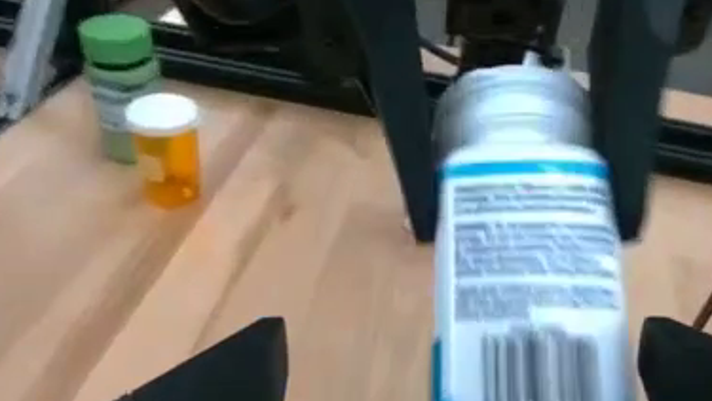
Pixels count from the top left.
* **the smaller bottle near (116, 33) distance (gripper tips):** 390 mm.
